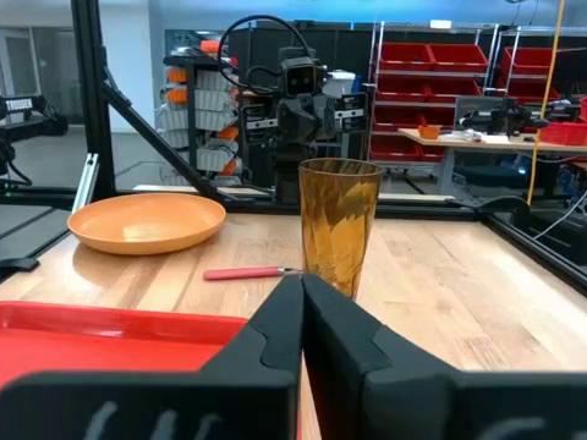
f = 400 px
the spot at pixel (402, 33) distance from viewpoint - 417cm
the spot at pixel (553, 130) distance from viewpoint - 244cm
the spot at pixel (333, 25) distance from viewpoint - 419cm
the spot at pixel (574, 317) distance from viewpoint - 46cm
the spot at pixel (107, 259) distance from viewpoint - 52cm
